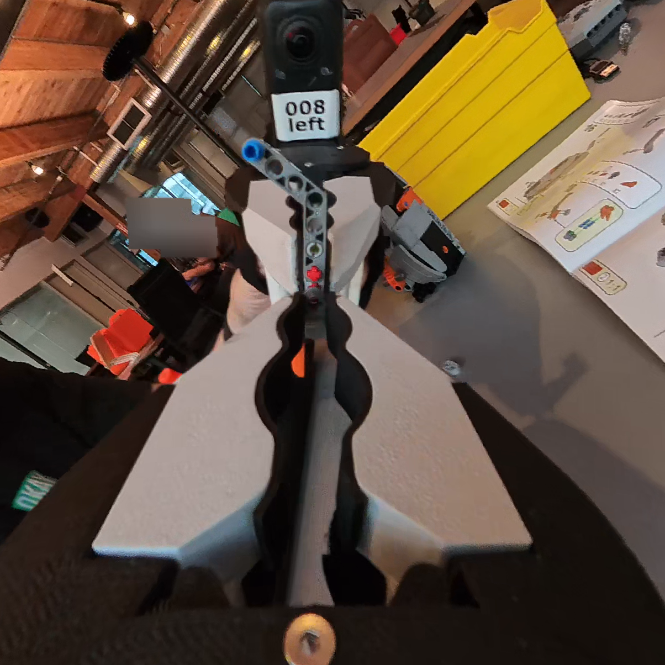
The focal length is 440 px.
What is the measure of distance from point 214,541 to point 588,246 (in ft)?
0.91

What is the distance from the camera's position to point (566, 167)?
1.187 feet

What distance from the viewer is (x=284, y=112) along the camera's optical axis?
0.27 metres

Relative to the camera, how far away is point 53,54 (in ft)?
15.07

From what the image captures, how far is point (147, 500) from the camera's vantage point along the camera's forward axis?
0.228 ft

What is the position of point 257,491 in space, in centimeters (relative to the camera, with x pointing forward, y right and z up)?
(7.2, -1.3, -2.6)

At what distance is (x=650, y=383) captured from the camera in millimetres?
193

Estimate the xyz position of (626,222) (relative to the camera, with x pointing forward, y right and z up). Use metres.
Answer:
(0.261, 0.166, 0.063)

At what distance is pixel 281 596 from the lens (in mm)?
264

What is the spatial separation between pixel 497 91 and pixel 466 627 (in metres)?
0.47

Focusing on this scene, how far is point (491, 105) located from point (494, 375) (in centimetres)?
29.3

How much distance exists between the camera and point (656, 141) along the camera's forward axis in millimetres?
268

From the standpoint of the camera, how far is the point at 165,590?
0.06m

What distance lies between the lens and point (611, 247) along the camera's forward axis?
0.842ft

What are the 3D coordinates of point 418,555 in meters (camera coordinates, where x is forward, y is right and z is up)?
(0.066, 0.012, -0.032)
